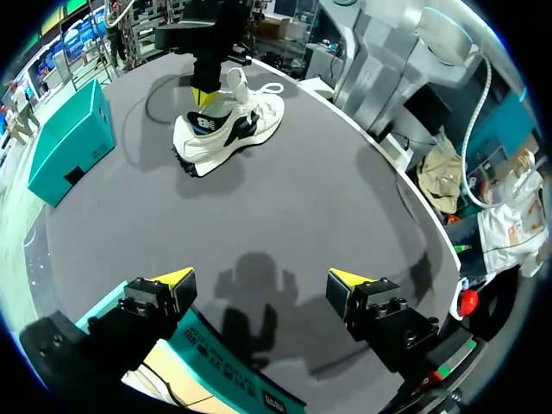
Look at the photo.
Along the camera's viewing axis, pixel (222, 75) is 0.52 metres out.
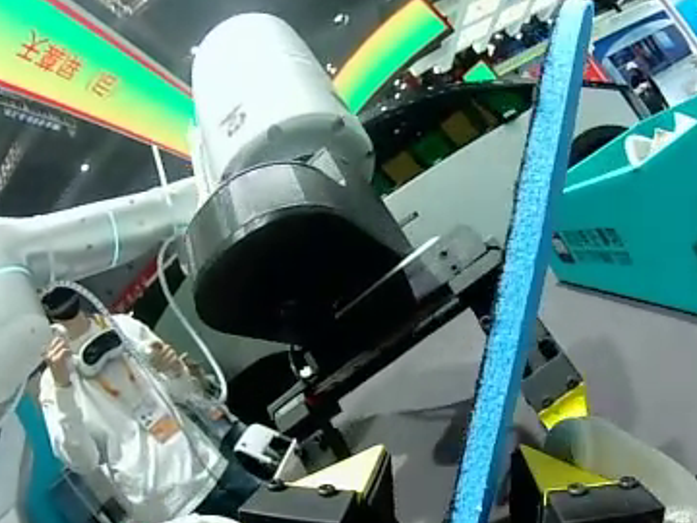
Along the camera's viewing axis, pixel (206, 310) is 0.14 metres out.
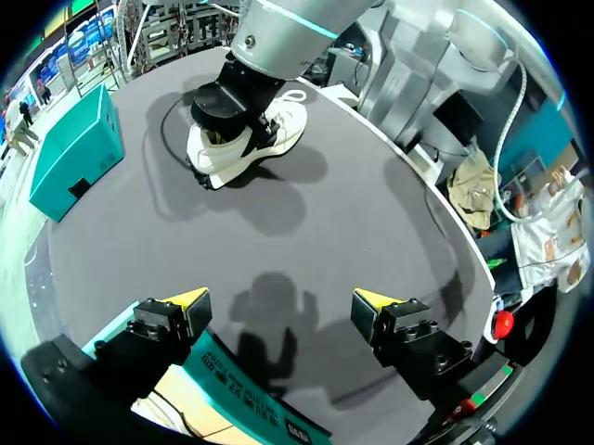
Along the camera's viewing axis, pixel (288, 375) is 0.24 metres out.
